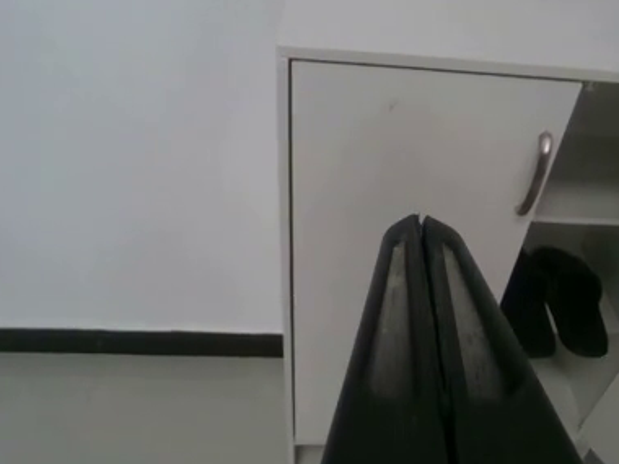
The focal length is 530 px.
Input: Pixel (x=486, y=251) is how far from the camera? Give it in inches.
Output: 15.3
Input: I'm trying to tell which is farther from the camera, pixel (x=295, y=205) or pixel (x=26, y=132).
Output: pixel (x=26, y=132)
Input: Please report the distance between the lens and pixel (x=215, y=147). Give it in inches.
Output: 22.6
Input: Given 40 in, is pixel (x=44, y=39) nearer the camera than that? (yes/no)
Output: yes
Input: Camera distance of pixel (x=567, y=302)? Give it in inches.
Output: 21.4
